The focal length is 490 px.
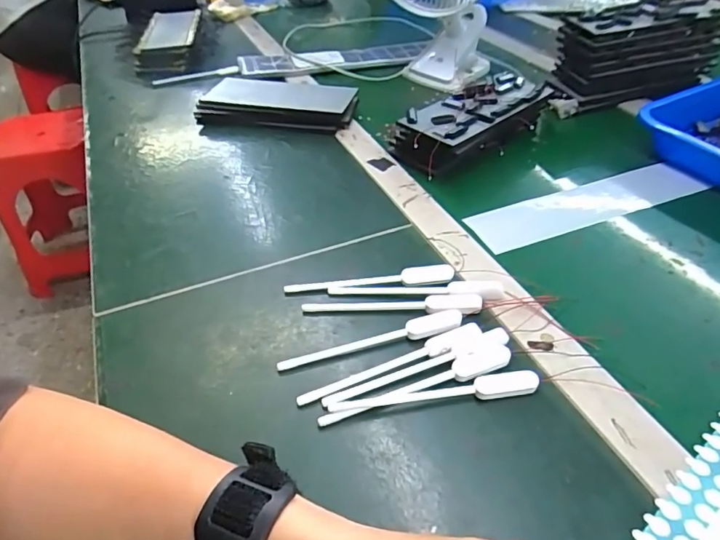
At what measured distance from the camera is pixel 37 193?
159.8 cm

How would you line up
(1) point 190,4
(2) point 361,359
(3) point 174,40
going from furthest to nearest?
(1) point 190,4, (3) point 174,40, (2) point 361,359

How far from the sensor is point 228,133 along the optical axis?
25.63 inches

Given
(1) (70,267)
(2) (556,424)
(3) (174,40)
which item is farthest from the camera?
(1) (70,267)

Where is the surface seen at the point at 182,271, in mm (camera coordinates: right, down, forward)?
(-159, 1, 444)

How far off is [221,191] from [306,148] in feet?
0.419

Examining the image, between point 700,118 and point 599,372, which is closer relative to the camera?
point 599,372

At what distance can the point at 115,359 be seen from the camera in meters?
0.385

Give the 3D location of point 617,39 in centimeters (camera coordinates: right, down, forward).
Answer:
(32.5, -29.0, 62.2)

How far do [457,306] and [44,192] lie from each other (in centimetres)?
166.4

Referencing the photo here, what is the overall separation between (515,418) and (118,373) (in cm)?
29.2

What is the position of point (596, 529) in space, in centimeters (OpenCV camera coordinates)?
(13.3, 14.6, 27.8)

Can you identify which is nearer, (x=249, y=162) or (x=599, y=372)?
(x=599, y=372)

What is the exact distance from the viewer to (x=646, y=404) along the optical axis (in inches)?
13.17

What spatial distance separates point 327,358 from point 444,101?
357 millimetres

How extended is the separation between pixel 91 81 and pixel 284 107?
365mm

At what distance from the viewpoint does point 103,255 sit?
0.461 meters

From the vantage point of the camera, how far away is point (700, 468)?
0.302 meters

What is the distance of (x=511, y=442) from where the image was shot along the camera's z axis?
316 mm

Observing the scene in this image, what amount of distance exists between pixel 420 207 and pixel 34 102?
1723mm

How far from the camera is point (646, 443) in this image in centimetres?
31.3

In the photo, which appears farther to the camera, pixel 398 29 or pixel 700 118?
pixel 398 29

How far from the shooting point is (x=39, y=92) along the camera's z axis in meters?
1.670
